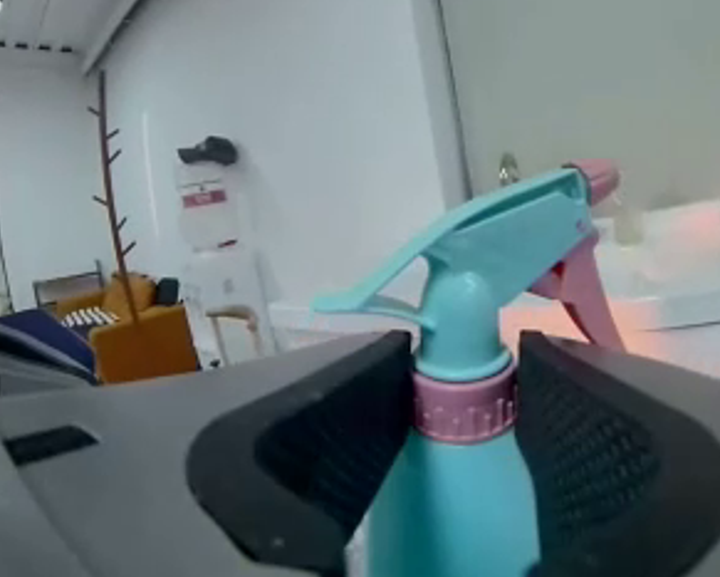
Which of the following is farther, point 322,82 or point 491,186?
point 322,82

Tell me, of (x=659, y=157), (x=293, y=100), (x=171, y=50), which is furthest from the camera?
(x=171, y=50)

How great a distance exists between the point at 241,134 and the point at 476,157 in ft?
3.93

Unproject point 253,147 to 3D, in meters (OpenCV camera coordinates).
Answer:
(-0.524, -0.625, 1.717)

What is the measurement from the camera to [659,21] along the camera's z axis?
0.64 meters

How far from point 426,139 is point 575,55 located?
21.60 inches

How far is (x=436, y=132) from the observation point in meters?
1.08

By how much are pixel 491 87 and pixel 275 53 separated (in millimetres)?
996

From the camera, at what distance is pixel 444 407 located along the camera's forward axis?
0.11m

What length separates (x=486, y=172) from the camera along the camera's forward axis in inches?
45.58

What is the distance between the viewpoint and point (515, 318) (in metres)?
0.54

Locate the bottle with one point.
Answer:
[454, 531]

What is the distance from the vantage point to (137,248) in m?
3.21

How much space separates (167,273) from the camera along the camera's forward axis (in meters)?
2.84

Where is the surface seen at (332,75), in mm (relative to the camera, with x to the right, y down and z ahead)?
(-139, -774, 1275)

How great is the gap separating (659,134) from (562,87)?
1.099 ft

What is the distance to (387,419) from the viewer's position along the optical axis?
11.2 cm

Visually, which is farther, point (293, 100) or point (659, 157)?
point (293, 100)
